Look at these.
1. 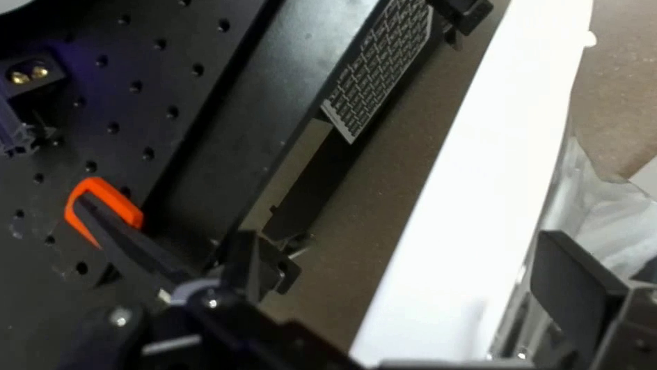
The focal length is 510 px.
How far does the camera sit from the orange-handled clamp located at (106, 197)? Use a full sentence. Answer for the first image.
The orange-handled clamp located at (106, 197) lies at roughly 9.4 inches from the camera.
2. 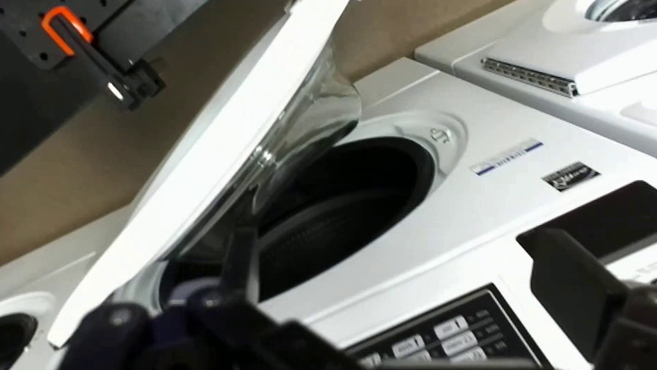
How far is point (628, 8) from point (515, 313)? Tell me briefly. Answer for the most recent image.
Straight-line distance, point (628, 8) to point (515, 313): 25.3 inches.
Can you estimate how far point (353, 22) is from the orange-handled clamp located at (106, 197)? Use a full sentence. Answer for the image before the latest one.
As the crow flies, the orange-handled clamp located at (106, 197) to point (353, 22) is 5.6 inches.
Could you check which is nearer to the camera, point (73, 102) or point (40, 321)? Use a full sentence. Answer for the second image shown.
Comparing point (73, 102) with point (40, 321), the nearer to the camera is point (73, 102).
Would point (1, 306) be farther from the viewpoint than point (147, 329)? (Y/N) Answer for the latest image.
Y
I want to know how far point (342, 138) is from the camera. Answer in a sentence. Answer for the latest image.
The distance between the camera and point (342, 138) comes out to 31.8 inches.
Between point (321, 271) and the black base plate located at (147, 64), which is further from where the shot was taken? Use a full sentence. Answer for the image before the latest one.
Of the two, the black base plate located at (147, 64) and point (321, 271), the farther is point (321, 271).
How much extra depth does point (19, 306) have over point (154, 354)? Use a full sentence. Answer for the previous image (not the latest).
Point (19, 306) is farther from the camera than point (154, 354) by 6.7 inches.
